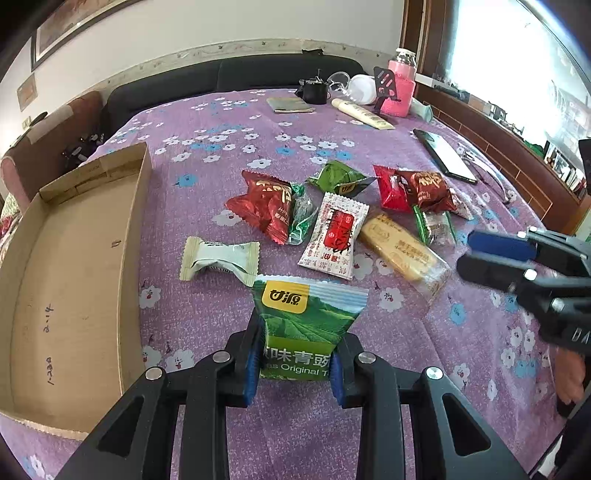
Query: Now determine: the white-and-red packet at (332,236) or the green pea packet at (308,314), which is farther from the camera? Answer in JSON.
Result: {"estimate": "white-and-red packet"}
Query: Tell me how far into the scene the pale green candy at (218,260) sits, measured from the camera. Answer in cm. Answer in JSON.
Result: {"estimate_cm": 13.6}
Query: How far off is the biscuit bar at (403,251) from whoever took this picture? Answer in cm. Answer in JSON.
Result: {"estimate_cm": 16.1}
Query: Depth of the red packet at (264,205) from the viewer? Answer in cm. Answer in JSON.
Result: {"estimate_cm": 16.4}
